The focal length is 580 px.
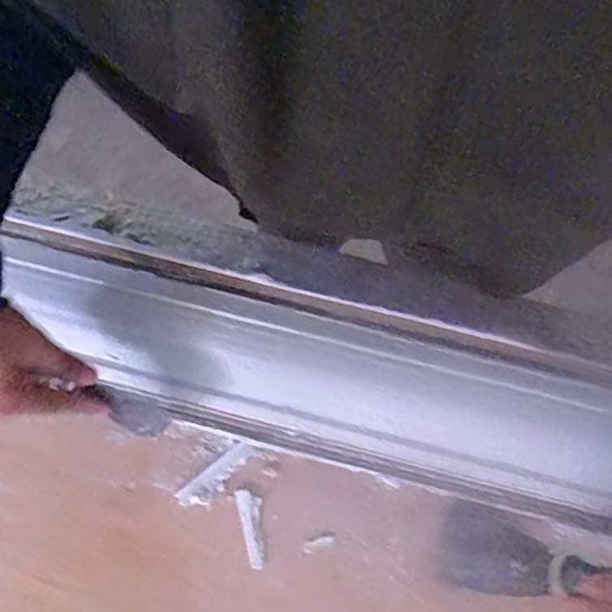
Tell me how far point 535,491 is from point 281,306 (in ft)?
0.845

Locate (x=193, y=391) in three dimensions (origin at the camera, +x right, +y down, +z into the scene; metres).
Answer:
(-0.091, 0.069, 0.467)

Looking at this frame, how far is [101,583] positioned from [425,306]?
1.260 ft

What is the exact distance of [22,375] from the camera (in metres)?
0.352

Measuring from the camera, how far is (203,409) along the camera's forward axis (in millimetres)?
467

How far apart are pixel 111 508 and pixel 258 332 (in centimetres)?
20.8

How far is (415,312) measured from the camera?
0.555 metres

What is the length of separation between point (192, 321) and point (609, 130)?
0.382 meters

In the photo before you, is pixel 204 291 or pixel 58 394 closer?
pixel 58 394

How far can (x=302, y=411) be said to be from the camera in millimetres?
497

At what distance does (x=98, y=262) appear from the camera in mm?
477

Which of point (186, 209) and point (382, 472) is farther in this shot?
point (186, 209)

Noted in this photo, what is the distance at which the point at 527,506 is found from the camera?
45.2 centimetres

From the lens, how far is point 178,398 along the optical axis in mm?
460

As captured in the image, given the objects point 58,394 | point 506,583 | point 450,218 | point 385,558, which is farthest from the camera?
point 450,218

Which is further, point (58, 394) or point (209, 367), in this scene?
point (209, 367)

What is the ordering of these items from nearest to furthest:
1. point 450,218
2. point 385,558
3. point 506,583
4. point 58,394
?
1. point 58,394
2. point 506,583
3. point 385,558
4. point 450,218

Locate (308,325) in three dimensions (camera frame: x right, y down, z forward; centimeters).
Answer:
(0.3, 1.8, 51.9)

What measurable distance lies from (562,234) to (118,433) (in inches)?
16.95

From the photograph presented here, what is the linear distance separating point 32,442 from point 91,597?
144mm

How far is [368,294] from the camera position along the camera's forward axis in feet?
1.820

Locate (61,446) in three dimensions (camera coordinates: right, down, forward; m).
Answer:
(-0.221, 0.126, 0.520)

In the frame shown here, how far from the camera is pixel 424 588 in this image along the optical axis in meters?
0.469
